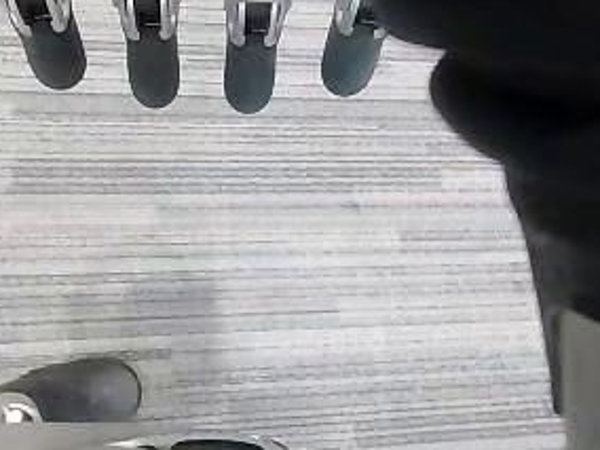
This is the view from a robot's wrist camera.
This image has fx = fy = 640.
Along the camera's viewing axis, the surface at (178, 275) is 54 cm out.
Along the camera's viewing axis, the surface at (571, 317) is 8 cm out.
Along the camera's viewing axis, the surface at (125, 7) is 16 cm out.
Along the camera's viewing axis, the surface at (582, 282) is 7 cm out.
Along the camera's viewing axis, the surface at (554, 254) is 7 cm out.
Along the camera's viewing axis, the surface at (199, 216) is 54 cm out.
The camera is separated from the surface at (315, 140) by 58 cm.
